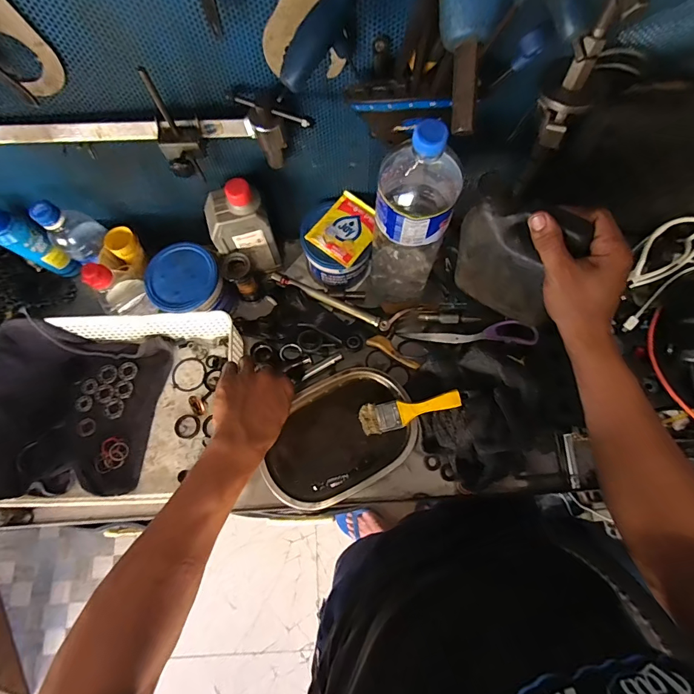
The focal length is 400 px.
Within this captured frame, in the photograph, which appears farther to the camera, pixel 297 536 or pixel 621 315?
pixel 297 536

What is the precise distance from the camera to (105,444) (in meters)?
0.559

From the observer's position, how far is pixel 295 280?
0.629 m

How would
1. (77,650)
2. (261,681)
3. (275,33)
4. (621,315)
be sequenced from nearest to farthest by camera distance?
(77,650), (275,33), (621,315), (261,681)

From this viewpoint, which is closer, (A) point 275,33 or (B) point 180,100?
(A) point 275,33

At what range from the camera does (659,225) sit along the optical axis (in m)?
0.519

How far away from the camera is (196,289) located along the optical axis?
0.551m

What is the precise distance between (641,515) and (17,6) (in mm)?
707

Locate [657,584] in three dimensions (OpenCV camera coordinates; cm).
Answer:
(28.3, 21.6, 36.3)

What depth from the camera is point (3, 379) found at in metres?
0.548

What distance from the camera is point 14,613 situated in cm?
125.2

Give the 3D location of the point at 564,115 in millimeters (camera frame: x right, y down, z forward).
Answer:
(213, -227, 392)

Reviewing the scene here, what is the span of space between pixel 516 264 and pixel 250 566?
1283 millimetres

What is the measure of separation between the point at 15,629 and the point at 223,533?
0.674 meters

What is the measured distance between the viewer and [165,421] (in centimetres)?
58.5

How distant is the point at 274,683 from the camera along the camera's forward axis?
1177mm

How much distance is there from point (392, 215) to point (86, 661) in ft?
1.492

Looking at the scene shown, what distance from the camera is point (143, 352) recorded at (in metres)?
0.604

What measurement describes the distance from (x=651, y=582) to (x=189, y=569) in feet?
1.379

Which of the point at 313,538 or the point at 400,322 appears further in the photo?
the point at 313,538

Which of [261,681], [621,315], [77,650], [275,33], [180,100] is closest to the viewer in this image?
[77,650]

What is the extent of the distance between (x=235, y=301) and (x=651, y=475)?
0.559 meters

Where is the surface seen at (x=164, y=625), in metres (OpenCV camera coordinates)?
(-0.144, 0.221, 0.316)
